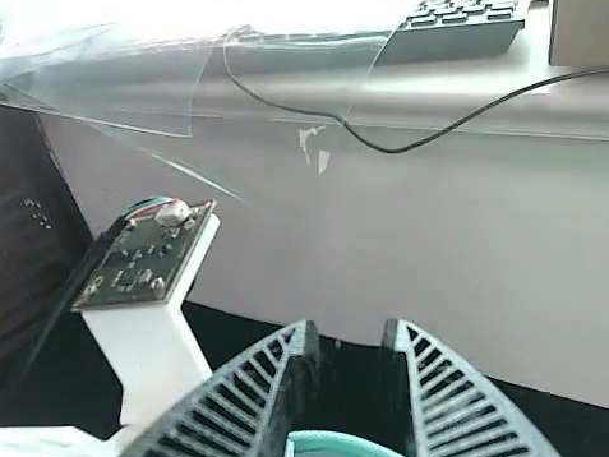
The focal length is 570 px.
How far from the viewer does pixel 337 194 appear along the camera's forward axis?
0.464 m

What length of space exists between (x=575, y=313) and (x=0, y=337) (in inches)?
24.48

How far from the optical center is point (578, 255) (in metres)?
0.375

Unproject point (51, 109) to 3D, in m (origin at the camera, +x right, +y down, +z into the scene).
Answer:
(-0.192, -0.091, 0.466)

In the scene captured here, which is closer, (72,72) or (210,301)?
(72,72)

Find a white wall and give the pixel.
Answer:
(550, 236)

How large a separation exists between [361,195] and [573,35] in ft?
0.668

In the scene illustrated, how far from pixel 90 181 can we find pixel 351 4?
386 mm

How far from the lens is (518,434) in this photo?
9.0cm

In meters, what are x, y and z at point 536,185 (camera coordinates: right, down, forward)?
(0.149, -0.028, 0.360)

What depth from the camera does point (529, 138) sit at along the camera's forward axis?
342 mm

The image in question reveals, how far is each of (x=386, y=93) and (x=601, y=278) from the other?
0.640 ft

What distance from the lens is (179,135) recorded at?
0.441 metres

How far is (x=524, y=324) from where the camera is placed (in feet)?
1.432

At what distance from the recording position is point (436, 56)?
34.5cm

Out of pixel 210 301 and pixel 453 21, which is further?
pixel 210 301

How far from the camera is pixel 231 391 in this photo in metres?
0.107
